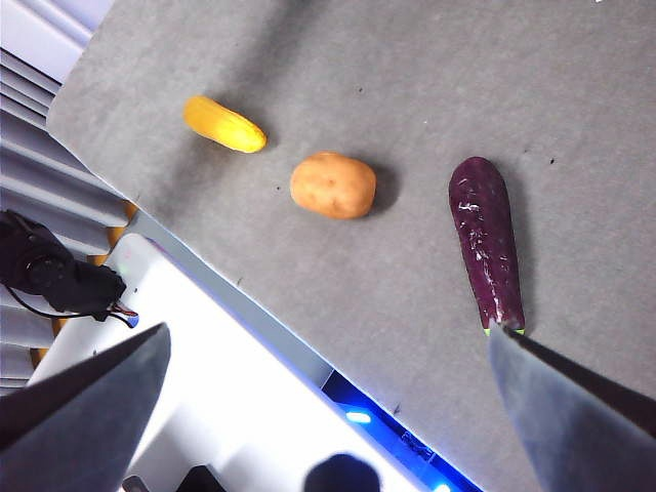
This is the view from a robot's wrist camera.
- Which side of the frame, left or right, would you cut away to lose the potato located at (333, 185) while keeping the long dark-purple eggplant?
= left
- Should a stitched panorama frame go on the right or left edge to reveal more space on the long dark-purple eggplant's side of the gripper?
= right
